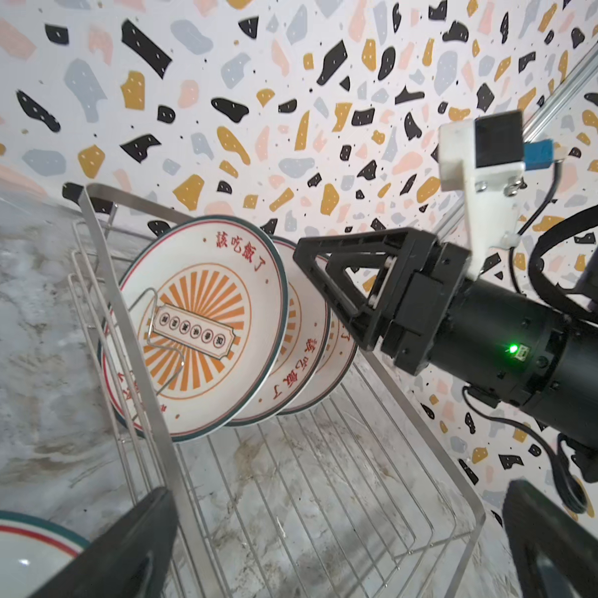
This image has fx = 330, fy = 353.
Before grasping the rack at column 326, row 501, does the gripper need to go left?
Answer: yes
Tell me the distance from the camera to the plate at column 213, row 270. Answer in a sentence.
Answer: The plate at column 213, row 270 is at a depth of 29.9 cm.
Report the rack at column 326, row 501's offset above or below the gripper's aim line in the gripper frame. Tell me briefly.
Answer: The gripper should go 25.7 cm down.
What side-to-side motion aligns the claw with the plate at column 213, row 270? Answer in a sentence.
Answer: With respect to the gripper tips, the lateral displacement of the plate at column 213, row 270 is 10.9 cm to the left.
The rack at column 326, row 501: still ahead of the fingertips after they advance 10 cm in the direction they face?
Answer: yes
